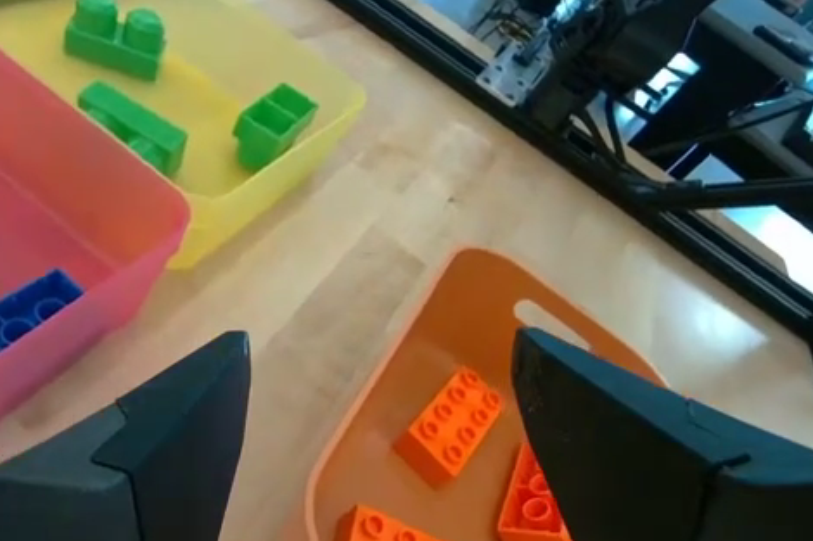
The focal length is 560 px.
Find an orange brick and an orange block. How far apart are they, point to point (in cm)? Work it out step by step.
Orange brick: pixel (535, 538), depth: about 25.8 cm
Orange block: pixel (438, 443), depth: about 27.8 cm
Gap in the image plane: about 5.6 cm
Depth gap = 27.8 - 25.8 = 2.0 cm
Distance = sqrt(gap in the image plane^2 + depth gap^2) = sqrt(5.6^2 + 2.0^2) = 5.9 cm
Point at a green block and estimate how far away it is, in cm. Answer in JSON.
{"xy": [120, 47], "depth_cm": 38.0}
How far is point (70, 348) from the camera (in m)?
0.229
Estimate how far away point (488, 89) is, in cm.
59.7
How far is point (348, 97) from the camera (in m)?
0.387
